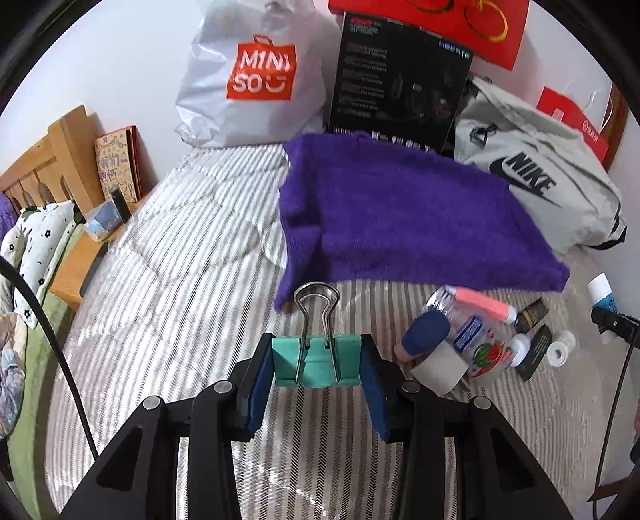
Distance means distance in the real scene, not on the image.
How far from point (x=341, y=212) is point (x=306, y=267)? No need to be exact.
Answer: 4 inches
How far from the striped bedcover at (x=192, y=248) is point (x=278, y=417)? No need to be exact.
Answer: 6 inches
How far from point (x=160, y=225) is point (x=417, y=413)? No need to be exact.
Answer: 11 inches
